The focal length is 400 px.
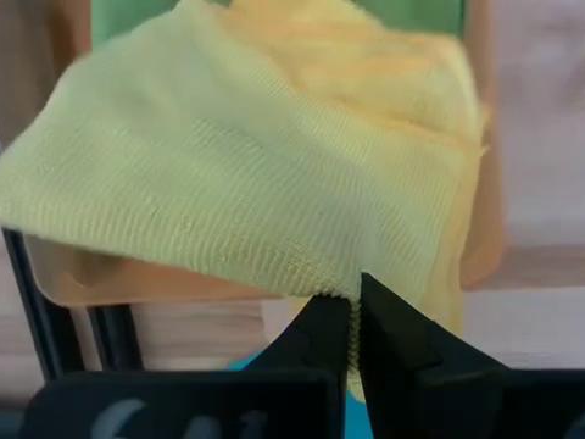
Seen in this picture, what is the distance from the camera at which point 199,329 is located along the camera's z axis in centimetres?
29.4

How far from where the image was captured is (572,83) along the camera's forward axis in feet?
0.682

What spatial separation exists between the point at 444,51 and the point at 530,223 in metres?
0.131

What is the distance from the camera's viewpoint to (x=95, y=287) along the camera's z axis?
0.247 meters

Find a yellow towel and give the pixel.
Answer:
(248,183)

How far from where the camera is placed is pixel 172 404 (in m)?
0.036

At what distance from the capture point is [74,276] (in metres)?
0.246

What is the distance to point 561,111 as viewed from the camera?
21.2 centimetres

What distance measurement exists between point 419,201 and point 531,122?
130 millimetres

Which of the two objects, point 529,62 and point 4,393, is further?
point 4,393

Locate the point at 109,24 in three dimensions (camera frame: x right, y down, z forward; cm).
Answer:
(-9.5, -10.1, 20.8)

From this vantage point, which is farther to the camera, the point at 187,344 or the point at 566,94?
the point at 187,344

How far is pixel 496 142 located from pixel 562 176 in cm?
4.2

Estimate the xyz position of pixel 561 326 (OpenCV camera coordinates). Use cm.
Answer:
(16.6, 6.6, 23.4)

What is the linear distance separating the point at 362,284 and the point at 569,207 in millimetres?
191

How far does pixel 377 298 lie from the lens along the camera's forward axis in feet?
0.284

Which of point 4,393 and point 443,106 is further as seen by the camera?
point 4,393

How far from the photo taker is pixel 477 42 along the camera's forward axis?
21.5 centimetres
